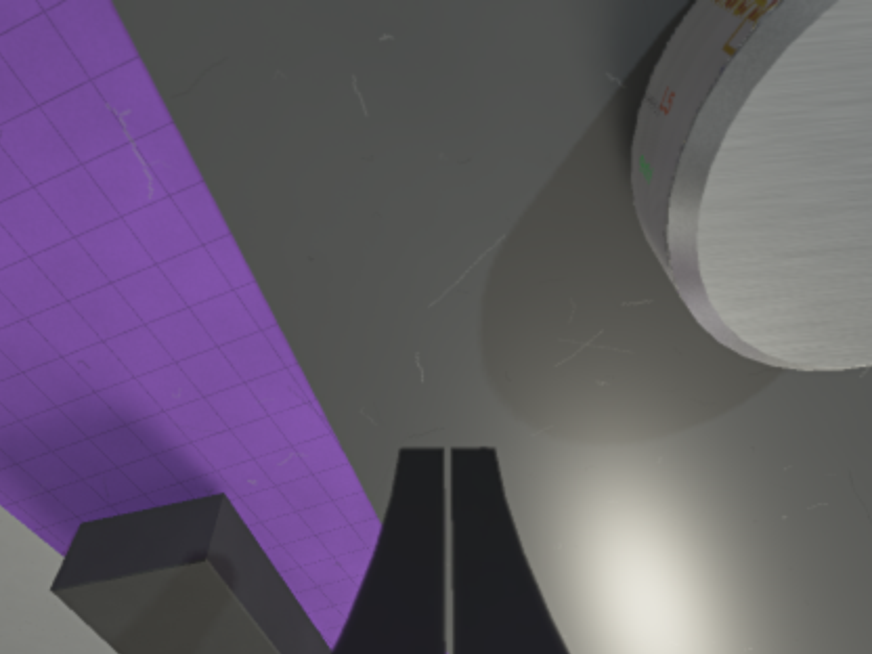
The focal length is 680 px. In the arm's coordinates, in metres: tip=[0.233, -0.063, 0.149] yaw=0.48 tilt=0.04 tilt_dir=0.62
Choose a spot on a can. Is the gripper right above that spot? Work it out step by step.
Can: pixel (814, 177)
Where the gripper would land: (431, 221)
Error right in the image ≈ 0.065 m
Error up in the image ≈ 0.023 m
Image right, in the arm's axes = (cos(yaw), sin(yaw)) = (cos(0.48), sin(0.48)) = (0.887, 0.462)
Image up, in the arm's axes = (-sin(yaw), cos(yaw)) = (-0.462, 0.887)
Move = error right * image right + error up * image up = 0.065 * (0.887, 0.462) + 0.023 * (-0.462, 0.887) = (0.047, 0.050) m
Target = tip + move = (0.233, -0.063) + (0.047, 0.050) = (0.280, -0.013) m
Distance to move = sqrt(0.047^2 + 0.050^2) = 0.069 m
Lined up (within 0.02 m)? 0.069 >= 0.02, so no
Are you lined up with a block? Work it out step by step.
Block: pixel (195, 613)
Where the gripper would land: (431, 221)
Error right in the image ≈ -0.074 m
Error up in the image ≈ -0.112 m
Image right, in the arm's axes = (cos(yaw), sin(yaw)) = (cos(0.48), sin(0.48)) = (0.887, 0.462)
Image up, in the arm's axes = (-sin(yaw), cos(yaw)) = (-0.462, 0.887)
Move = error right * image right + error up * image up = -0.074 * (0.887, 0.462) + (-0.112) * (-0.462, 0.887) = (-0.014, -0.134) m
Target = tip + move = (0.233, -0.063) + (-0.014, -0.134) = (0.219, -0.197) m
Distance to move = sqrt((-0.014)^2 + (-0.134)^2) = 0.135 m
Lined up (within 0.02 m)? 0.135 >= 0.02, so no
